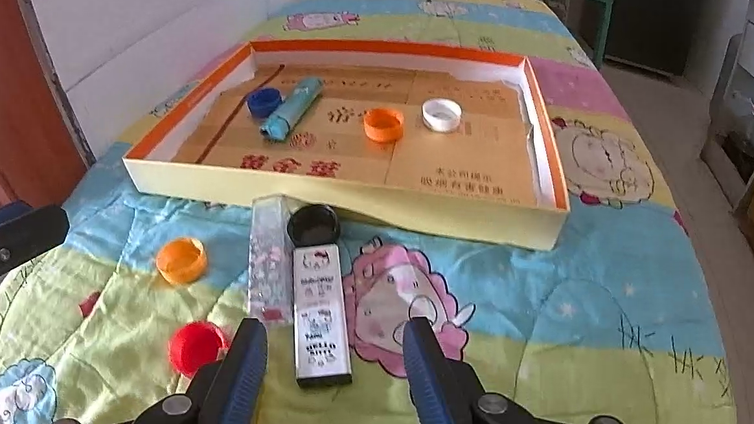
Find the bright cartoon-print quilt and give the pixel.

503,355

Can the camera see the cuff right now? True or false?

false

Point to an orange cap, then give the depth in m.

384,123, 0.307 meters

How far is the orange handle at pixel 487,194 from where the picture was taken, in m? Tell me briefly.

I don't see any orange handle in this image.

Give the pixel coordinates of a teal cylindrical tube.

292,109

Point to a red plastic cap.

195,347

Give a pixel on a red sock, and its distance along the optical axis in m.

I can't spot any red sock.

